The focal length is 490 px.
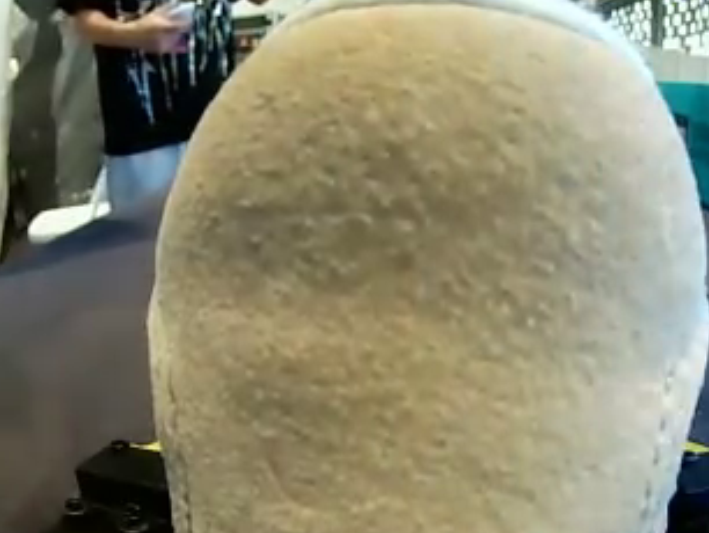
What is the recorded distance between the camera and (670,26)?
16.800 ft

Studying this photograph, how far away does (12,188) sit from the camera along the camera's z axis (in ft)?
8.081

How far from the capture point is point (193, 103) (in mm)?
1048

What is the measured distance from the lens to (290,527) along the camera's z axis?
49 mm

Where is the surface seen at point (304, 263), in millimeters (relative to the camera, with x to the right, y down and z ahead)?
(-5, 0, 51)

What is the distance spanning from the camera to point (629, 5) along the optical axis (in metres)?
5.295

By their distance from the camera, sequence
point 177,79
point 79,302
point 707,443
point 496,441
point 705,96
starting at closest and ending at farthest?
point 496,441 → point 707,443 → point 79,302 → point 705,96 → point 177,79

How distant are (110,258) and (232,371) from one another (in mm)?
334

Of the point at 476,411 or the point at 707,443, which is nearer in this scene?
the point at 476,411

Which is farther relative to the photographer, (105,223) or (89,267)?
(105,223)

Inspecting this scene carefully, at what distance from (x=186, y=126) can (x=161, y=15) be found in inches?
11.48

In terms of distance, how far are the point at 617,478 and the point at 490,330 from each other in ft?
0.080

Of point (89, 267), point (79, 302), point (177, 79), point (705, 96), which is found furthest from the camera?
point (177, 79)

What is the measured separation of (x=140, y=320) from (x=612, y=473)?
24.9cm

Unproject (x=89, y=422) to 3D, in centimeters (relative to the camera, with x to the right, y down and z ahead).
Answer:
(-10.8, 6.2, 16.7)

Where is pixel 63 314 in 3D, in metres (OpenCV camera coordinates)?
(-0.175, 0.030, 0.254)

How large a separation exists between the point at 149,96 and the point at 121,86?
0.233 feet

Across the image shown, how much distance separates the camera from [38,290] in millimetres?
283

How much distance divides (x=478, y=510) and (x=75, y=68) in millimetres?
2856

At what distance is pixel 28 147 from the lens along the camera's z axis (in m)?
2.360

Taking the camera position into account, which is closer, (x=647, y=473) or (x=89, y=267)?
(x=647, y=473)

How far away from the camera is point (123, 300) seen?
0.273 meters

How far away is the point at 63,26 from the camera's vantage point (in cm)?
212.3
